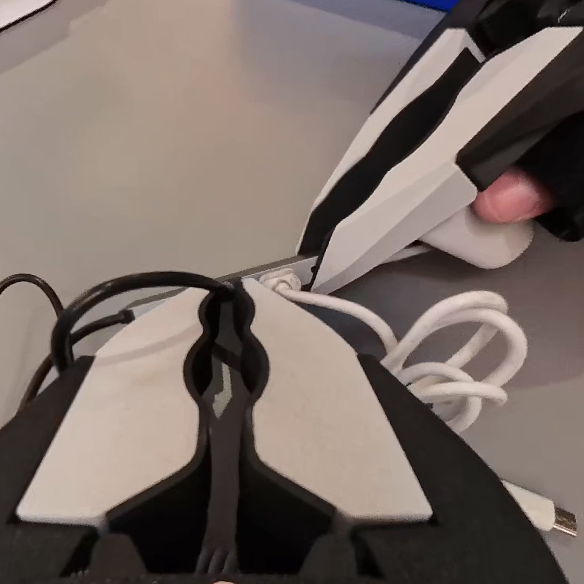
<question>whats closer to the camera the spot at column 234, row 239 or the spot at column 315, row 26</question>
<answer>the spot at column 234, row 239</answer>
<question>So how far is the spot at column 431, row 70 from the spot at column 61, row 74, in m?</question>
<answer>about 0.273 meters</answer>
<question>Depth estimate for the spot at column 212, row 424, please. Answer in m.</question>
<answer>about 0.163 meters</answer>
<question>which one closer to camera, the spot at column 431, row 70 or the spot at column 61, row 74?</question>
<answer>the spot at column 431, row 70</answer>
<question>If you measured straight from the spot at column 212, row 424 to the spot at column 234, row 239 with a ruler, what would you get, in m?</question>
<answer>about 0.095 meters</answer>
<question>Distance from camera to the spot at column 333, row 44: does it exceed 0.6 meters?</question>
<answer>no</answer>
